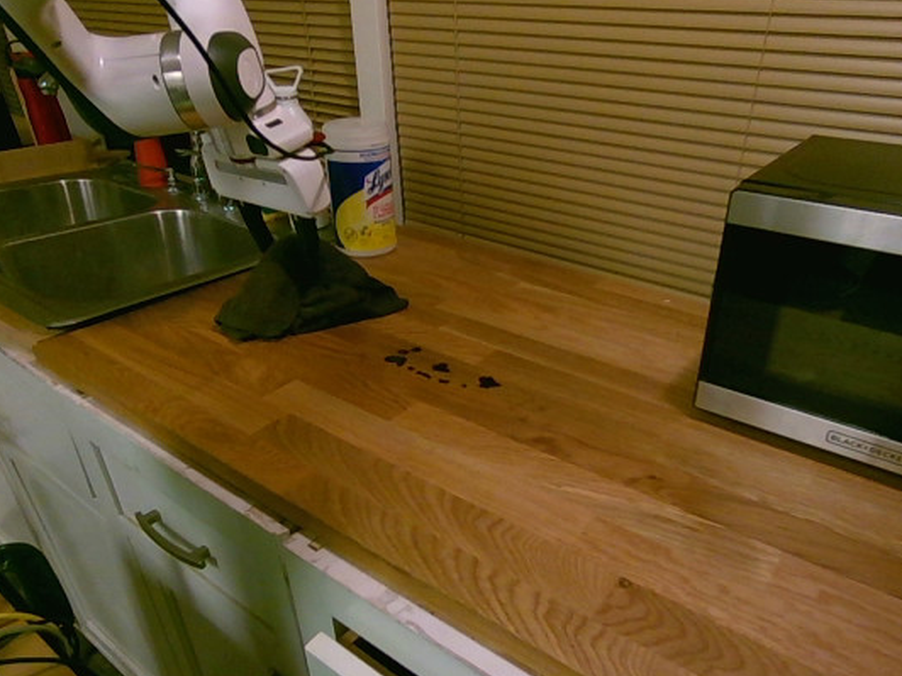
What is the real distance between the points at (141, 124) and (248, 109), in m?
0.107
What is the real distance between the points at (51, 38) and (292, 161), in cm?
25.3
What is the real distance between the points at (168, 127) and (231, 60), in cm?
9.9
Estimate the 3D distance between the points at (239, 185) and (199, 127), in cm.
16.6
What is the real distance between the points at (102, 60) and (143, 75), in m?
0.040
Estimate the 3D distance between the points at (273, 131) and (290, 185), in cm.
6.2
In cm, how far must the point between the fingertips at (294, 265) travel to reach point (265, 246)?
4.8
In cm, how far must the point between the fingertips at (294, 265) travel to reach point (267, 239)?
5.1
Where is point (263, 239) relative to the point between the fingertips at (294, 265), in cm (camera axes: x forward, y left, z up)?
-0.7, 4.0, 3.4
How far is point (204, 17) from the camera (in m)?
0.675
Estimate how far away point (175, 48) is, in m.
0.651
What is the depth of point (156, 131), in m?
0.697
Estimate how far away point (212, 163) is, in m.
0.873
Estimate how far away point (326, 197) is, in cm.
82.0
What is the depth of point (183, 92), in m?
0.660
